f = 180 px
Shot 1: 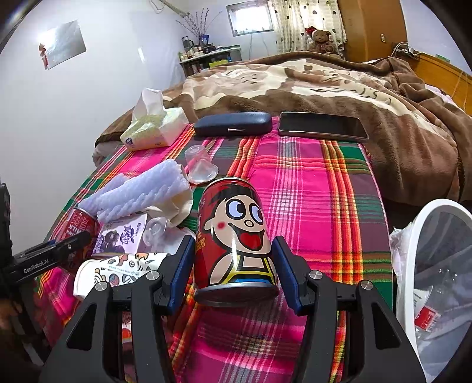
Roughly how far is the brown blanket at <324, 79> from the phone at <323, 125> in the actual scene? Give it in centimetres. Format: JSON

{"answer_cm": 62.7}

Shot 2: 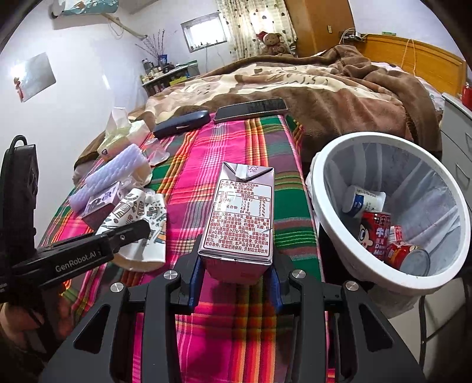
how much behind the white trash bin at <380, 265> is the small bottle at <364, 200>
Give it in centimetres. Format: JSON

{"answer_cm": 13.3}

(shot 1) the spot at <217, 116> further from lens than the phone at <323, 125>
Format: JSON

{"answer": true}

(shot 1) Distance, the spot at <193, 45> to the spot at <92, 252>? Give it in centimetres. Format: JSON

{"answer_cm": 277.0}

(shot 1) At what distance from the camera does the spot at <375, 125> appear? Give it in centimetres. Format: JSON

{"answer_cm": 36.0}

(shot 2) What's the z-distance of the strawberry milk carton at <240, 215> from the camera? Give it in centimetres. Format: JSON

{"answer_cm": 9.7}

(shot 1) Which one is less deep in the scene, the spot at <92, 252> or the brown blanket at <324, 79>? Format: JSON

{"answer": "spot at <92, 252>"}

